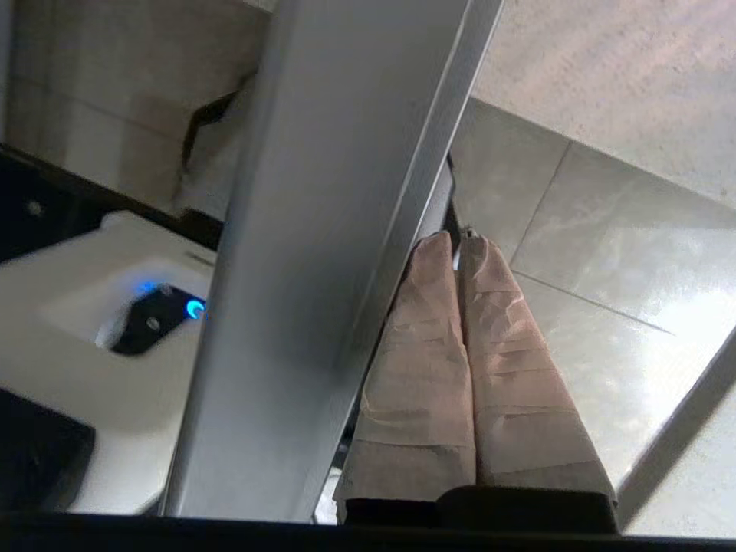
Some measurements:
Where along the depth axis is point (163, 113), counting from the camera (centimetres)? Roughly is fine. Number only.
123
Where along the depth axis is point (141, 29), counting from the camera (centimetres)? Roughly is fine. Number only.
116
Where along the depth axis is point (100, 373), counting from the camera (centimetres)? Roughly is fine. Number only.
27
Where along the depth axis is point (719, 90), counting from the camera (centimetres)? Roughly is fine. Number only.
31
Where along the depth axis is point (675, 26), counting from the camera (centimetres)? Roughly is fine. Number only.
30
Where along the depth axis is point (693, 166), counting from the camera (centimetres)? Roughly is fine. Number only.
33
